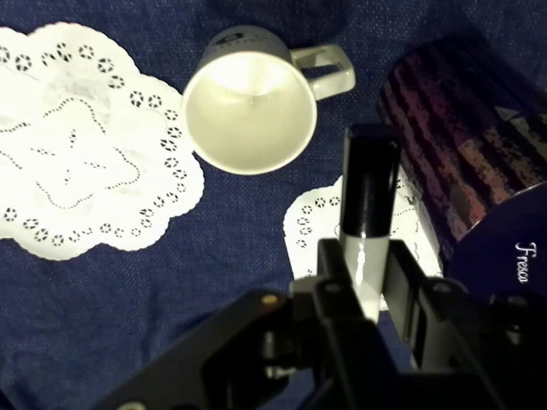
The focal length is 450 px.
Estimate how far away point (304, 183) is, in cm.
46.9
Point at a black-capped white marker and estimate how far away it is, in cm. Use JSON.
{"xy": [369, 210], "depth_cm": 15.8}
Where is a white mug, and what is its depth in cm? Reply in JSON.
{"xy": [251, 116], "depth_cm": 35.9}
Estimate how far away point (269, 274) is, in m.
0.560
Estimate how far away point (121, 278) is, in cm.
54.1
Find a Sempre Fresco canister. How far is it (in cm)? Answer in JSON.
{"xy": [507, 167], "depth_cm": 25.0}
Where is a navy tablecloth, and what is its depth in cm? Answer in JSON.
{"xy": [245, 243], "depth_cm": 52.4}
